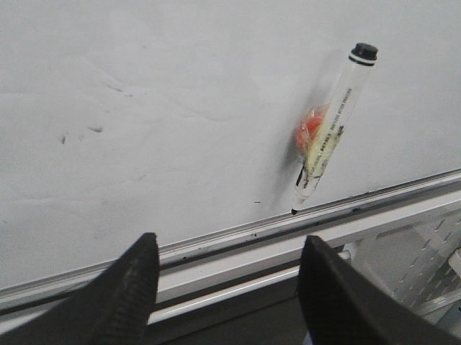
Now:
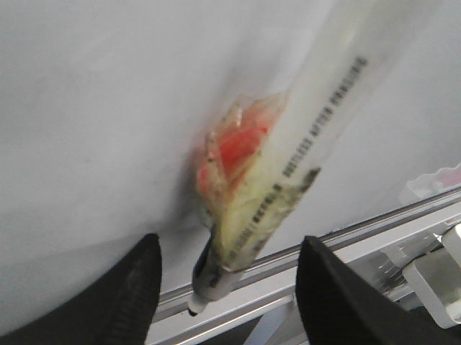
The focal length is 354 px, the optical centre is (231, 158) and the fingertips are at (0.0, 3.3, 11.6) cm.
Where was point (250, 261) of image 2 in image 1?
[320, 171]
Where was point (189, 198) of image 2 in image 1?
[293, 152]
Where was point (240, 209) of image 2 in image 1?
[315, 146]
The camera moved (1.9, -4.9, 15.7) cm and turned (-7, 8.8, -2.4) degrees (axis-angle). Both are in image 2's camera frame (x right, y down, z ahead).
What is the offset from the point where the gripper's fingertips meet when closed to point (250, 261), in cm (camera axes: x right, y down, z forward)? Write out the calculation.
Same point in image 1: (320, 171)
Lens distortion: small
Corrected for the turn = (320, 171) rotated by (7, -8.8, 2.4) degrees = (264, 130)
Disparity in y = 130 - 261 = -131 px
Pixels from centre = 130 - 158 = -28 px
Depth = (focal length · move down - pixels from centre · move ahead) / disparity = (354 · (-4.9) - (-28) · 15.7) / (-131) = (-1734.6 - (-439.6)) / (-131) = -1295 / (-131) = 9.9 cm
Right of the camera = (x - centre x) · depth / focal length = (250 - 231) · 9.9 / 354 = 0.5 cm
Down from the camera = (y - centre y) · depth / focal length = (261 - 158) · 9.9 / 354 = 2.9 cm
Offset = (right, down, depth) - fingertips = (0.5, 2.9, 9.9) - (0.0, 3.3, 11.6) = (0.5, -0.4, -1.7) cm
Would closing now pinch that exact spot? maybe
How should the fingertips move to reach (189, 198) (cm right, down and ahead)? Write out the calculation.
Same point in image 1: (293, 152)
Lens distortion: small
Corrected for the turn = (293, 152) rotated by (7, -8.8, 2.4) degrees = (239, 110)
Disparity in y = 110 - 198 = -88 px
Pixels from centre = 110 - 158 = -48 px
Depth = (focal length · move down - pixels from centre · move ahead) / disparity = (354 · (-4.9) - (-48) · 15.7) / (-88) = (-1734.6 - (-753.6)) / (-88) = -981 / (-88) = 11.1 cm
Right of the camera = (x - centre x) · depth / focal length = (189 - 231) · 11.1 / 354 = -1.3 cm
Down from the camera = (y - centre y) · depth / focal length = (198 - 158) · 11.1 / 354 = 1.3 cm
Offset = (right, down, depth) - fingertips = (-1.3, 1.3, 11.1) - (0.0, 3.3, 11.6) = (-1.3, -2.0, -0.5) cm
Would closing now pinch that exact spot? no
